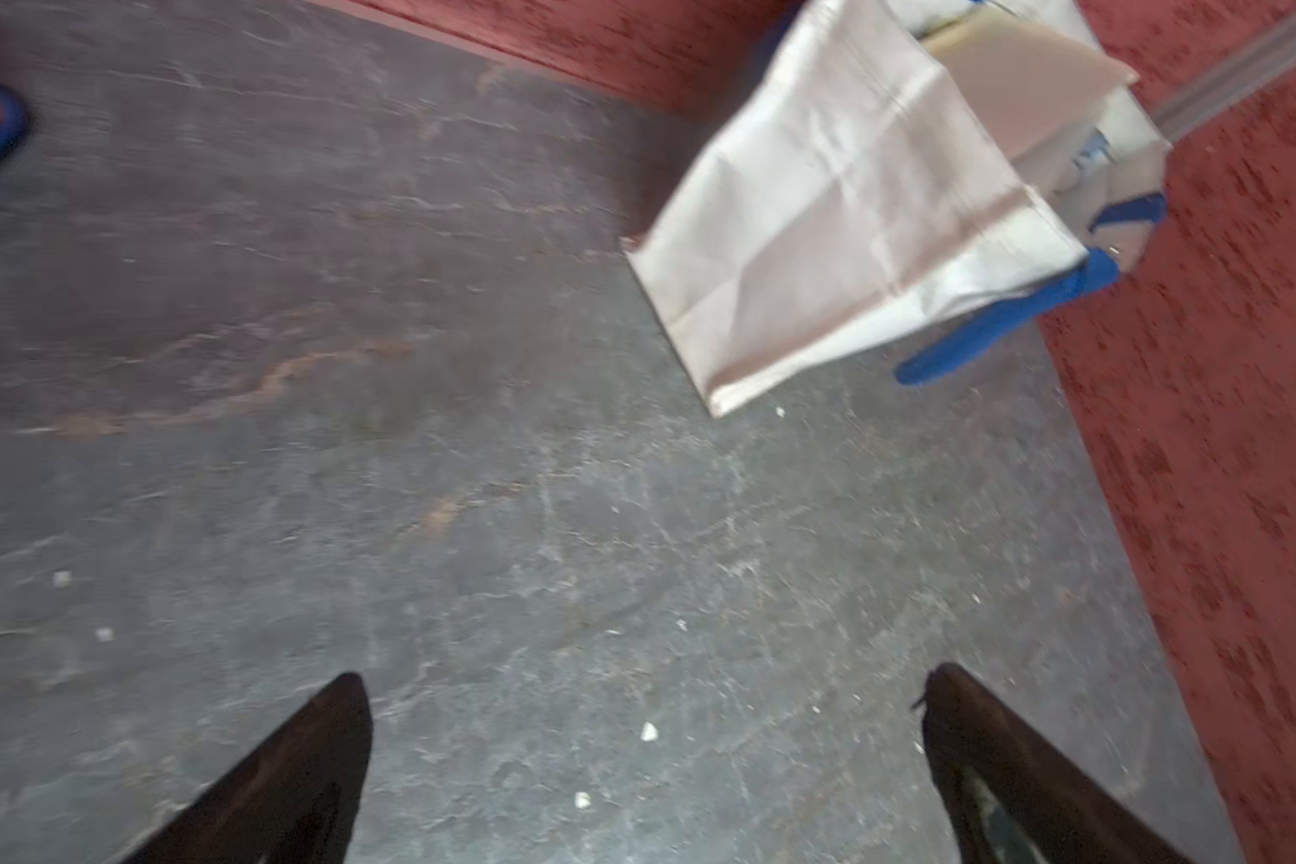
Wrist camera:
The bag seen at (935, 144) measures 8.2 in across.
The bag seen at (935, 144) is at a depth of 10.7 in.
